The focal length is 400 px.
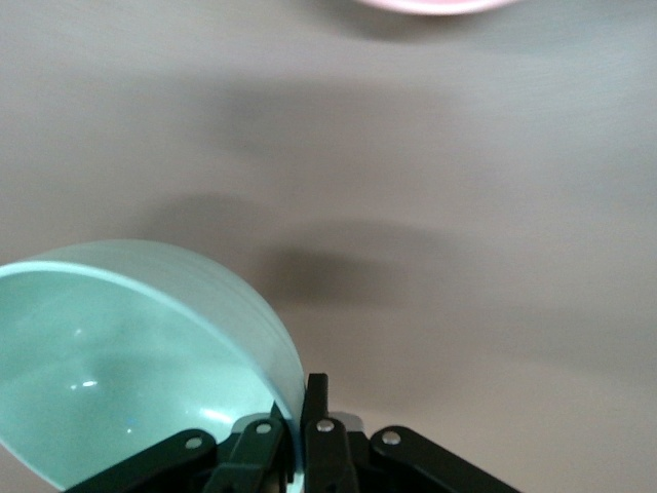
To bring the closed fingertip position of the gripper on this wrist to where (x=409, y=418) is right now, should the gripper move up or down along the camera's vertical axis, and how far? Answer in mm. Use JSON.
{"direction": "down", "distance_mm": 57}

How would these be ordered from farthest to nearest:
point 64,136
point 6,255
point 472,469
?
point 6,255 → point 64,136 → point 472,469

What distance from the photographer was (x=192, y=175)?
236 mm

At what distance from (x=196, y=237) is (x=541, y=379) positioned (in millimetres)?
230

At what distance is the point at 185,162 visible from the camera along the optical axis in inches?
9.21

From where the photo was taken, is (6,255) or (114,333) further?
(6,255)

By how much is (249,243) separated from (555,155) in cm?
17.4

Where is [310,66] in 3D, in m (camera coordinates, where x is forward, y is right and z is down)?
(0.201, -0.010, -0.092)

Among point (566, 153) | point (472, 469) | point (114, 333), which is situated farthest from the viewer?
point (566, 153)

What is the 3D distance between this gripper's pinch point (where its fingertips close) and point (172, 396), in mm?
67

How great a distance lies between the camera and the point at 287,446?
0.121 m

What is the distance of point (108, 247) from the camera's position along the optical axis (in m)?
0.120

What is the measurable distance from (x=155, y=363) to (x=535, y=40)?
0.227 m

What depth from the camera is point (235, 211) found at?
0.239m

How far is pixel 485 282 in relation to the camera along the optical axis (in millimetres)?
225

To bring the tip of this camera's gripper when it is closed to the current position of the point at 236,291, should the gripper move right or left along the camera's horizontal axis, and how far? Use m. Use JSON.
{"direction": "left", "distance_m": 0.019}

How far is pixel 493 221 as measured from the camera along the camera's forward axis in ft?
0.694

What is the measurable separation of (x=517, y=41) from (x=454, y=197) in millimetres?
77

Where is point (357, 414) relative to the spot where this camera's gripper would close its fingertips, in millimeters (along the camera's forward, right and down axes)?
(113, 29, 56)

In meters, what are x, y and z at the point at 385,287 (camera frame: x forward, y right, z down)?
(0.238, 0.032, 0.023)

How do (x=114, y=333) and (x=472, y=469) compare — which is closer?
(x=472, y=469)

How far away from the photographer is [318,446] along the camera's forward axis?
0.344 ft

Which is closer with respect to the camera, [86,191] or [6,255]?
[86,191]

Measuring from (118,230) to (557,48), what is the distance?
26.8 centimetres

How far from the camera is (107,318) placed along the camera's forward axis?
164mm

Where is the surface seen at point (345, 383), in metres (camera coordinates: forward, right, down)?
(0.269, 0.010, 0.092)

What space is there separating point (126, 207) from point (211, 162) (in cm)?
6.9
